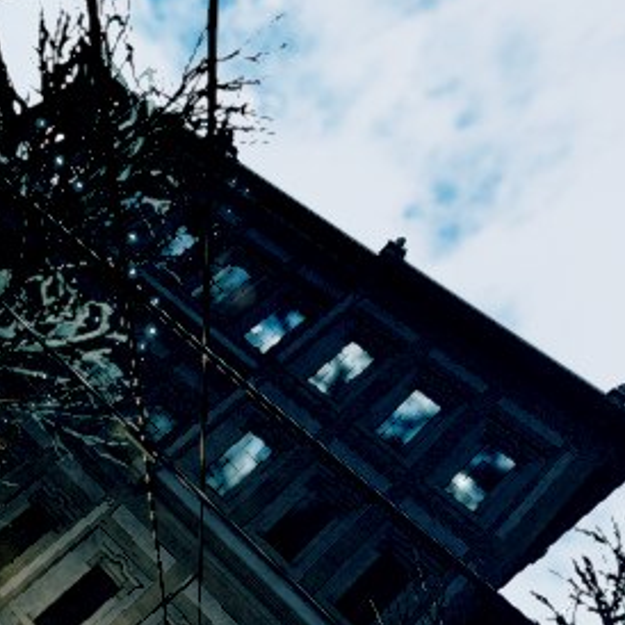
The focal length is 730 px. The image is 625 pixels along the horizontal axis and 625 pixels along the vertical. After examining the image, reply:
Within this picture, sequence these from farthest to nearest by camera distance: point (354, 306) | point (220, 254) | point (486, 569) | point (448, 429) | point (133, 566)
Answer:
point (220, 254)
point (354, 306)
point (448, 429)
point (486, 569)
point (133, 566)

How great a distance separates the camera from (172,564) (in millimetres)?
11764

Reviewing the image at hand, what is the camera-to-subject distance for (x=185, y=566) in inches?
461

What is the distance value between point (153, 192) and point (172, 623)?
10.3 meters

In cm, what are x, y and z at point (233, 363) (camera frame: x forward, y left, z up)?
(1455, 163, -106)

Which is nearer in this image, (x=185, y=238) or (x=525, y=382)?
(x=525, y=382)

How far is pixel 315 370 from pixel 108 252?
210 inches

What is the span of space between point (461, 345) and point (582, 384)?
2.23 m

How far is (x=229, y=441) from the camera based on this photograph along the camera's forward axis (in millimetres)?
13474

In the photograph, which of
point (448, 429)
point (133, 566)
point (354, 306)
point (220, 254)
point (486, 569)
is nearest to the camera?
point (133, 566)

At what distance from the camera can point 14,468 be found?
12.8 metres

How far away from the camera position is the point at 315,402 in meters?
14.3

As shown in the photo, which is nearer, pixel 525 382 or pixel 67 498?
pixel 67 498

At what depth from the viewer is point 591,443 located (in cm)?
1436

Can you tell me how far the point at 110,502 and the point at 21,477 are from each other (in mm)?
1847

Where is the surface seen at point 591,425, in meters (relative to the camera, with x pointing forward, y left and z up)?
(14.45, -4.95, -2.14)

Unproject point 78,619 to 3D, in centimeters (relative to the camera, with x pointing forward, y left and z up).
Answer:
(1107, 380, -502)

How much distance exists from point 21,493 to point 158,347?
406cm

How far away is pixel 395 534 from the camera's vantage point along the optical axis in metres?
12.7

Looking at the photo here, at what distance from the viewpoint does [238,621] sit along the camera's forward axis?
11.3 meters

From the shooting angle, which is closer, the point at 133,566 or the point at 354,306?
the point at 133,566

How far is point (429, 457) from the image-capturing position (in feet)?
44.9

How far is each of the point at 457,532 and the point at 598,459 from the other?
325 cm
